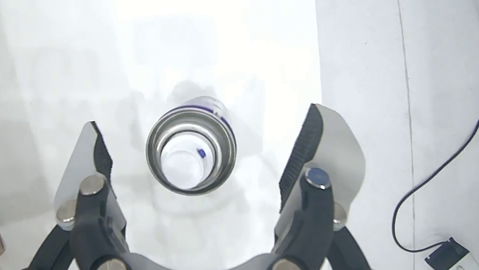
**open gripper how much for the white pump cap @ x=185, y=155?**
approx. 2.1 cm

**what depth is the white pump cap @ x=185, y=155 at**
approx. 9.0 cm

